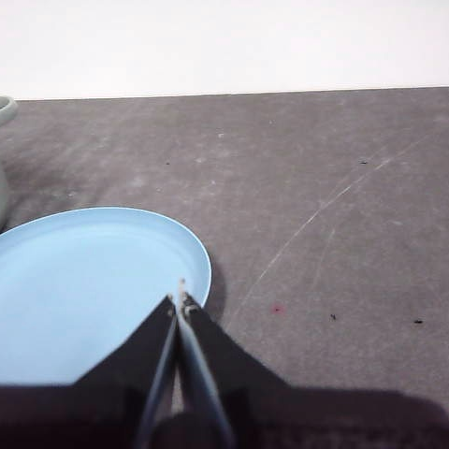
Estimate the distance from the fingertips to the plate at 50,296.
21.2 cm
